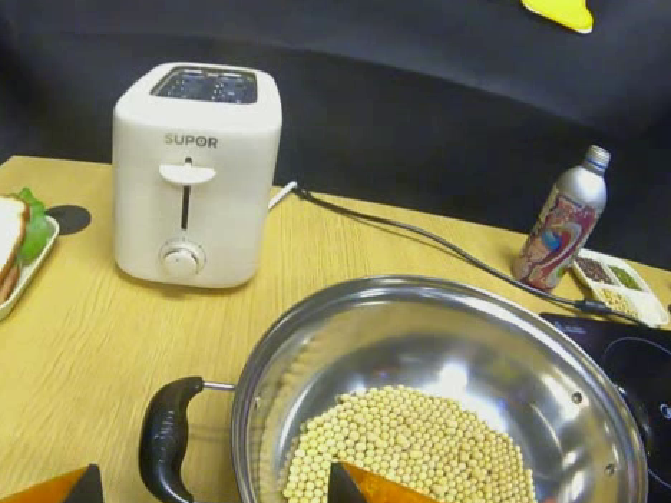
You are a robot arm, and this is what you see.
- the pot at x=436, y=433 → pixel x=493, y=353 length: 3.0 inches.
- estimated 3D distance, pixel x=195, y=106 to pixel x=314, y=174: 14.7 inches.
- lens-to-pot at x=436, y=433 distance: 11.3 inches.
